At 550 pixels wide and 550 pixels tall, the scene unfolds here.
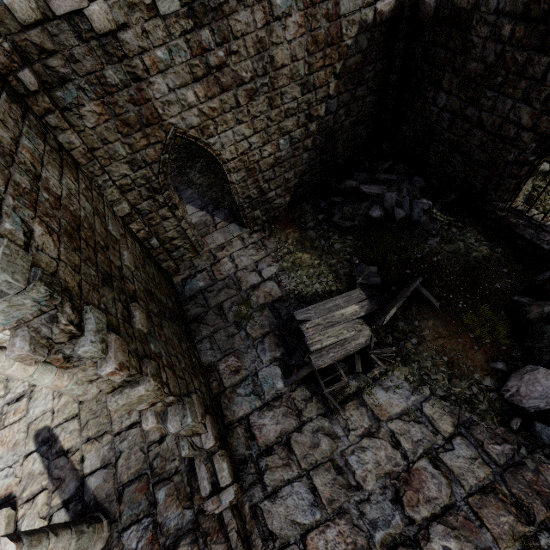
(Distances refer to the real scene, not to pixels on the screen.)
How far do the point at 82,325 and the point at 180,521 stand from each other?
5117 millimetres

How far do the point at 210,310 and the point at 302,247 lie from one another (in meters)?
3.63

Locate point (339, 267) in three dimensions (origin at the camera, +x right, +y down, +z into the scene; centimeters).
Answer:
(201, -23, 853)

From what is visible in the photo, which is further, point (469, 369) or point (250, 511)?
point (469, 369)

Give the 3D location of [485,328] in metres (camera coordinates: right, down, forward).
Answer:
(5.00, 1.27, 6.51)

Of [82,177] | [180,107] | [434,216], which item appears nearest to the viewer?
[82,177]

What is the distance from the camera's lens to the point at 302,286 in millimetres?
8531

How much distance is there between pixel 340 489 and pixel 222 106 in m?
9.14

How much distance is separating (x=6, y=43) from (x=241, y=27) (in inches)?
170

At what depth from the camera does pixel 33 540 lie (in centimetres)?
470

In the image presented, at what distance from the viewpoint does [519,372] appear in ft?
19.1

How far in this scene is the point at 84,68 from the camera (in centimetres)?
542

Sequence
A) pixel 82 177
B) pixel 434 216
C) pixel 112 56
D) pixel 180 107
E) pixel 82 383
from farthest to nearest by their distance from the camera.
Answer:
pixel 434 216
pixel 82 383
pixel 180 107
pixel 82 177
pixel 112 56

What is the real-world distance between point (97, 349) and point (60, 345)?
0.44m

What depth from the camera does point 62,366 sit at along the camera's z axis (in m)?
3.80

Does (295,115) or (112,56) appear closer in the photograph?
(112,56)

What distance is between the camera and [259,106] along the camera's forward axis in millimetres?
7352

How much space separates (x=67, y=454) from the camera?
716 cm

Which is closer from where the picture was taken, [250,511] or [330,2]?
[250,511]

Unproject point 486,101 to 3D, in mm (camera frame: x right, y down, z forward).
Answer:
(4932, -4031, 6402)

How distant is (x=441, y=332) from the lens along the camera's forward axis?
6.86 m

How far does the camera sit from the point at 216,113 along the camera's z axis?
6973mm

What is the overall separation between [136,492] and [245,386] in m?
3.34
